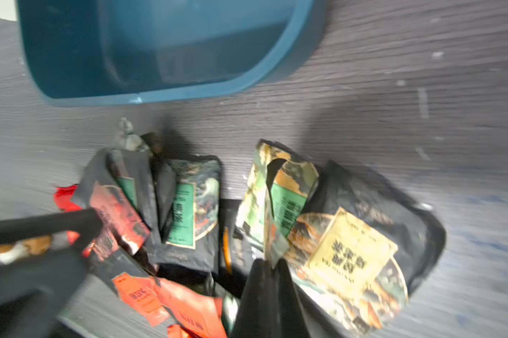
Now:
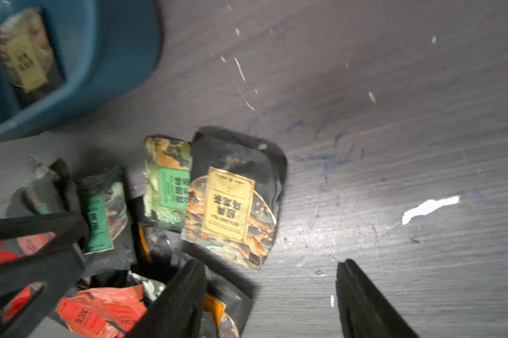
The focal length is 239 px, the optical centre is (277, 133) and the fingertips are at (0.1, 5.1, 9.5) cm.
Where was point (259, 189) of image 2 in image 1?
[400, 257]
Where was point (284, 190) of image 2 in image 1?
[435, 267]
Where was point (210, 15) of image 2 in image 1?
[401, 22]
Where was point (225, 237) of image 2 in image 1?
[330, 288]
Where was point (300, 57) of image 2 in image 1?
out of view
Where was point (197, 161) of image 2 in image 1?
[326, 196]
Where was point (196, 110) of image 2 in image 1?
[339, 132]
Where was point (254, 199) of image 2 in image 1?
[388, 266]
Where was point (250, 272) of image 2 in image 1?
[349, 332]
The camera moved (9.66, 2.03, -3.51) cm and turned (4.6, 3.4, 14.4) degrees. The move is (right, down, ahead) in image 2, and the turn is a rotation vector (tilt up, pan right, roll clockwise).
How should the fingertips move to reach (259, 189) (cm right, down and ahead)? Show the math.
Same point in image 1: (400, 257)
Lens distortion: small
Corrected for the turn = (400, 257) rotated by (-4.6, -3.4, -14.4) degrees = (416, 244)
Shift in x = 416 - 259 = 157 px
Pixels from centre = 416 - 277 = 139 px
Depth = (focal length * move right - pixels from centre * move ahead) / shift = (239 * 9.66 - 139 * (-3.51)) / 157 = (2308.74 - (-487.89)) / 157 = 2796.63 / 157 = 17.8 cm
Right of the camera: about -1.3 cm
Down from the camera: about 3.8 cm
From the fingertips = (right, down, depth) - fingertips = (-1.3, 3.8, 17.8) - (0.1, 5.1, 9.5) = (-1.4, -1.3, 8.3) cm
Would the fingertips close on that exact spot? no
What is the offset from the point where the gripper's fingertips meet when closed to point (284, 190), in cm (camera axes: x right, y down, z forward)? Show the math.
Same point in image 1: (435, 267)
Lens distortion: small
Corrected for the turn = (435, 267) rotated by (-4.6, -3.4, -14.4) degrees = (452, 244)
Shift in x = 452 - 284 = 168 px
Pixels from centre = 452 - 277 = 175 px
Depth = (focal length * move right - pixels from centre * move ahead) / shift = (239 * 9.66 - 175 * (-3.51)) / 168 = (2308.74 - (-614.25)) / 168 = 2922.99 / 168 = 17.4 cm
Right of the camera: about 0.5 cm
Down from the camera: about 3.9 cm
From the fingertips = (right, down, depth) - fingertips = (0.5, 3.9, 17.4) - (0.1, 5.1, 9.5) = (0.4, -1.2, 7.9) cm
Would the fingertips close on that exact spot? no
